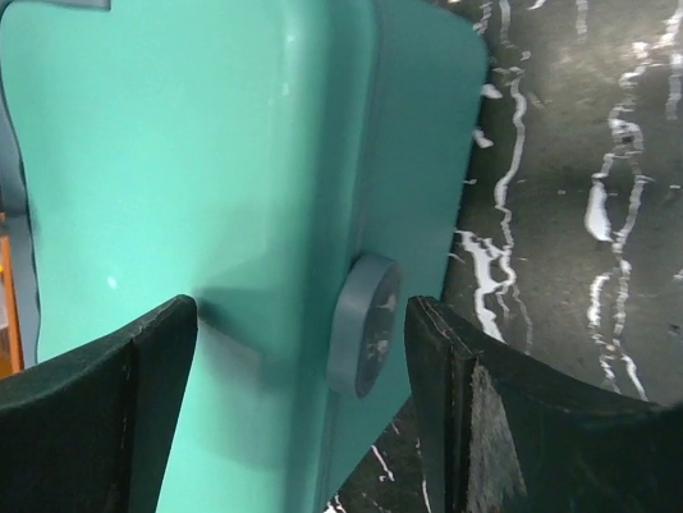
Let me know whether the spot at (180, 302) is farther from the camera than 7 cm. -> Yes
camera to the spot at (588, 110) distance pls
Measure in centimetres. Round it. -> That's 22 cm.
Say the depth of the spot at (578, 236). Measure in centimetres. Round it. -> 24 cm, roughly.
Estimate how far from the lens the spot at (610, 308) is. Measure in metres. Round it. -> Somewhere near 0.24 m.
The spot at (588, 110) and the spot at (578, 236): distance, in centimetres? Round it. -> ~6 cm
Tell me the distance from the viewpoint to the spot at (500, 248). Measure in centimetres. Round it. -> It's 26 cm away.
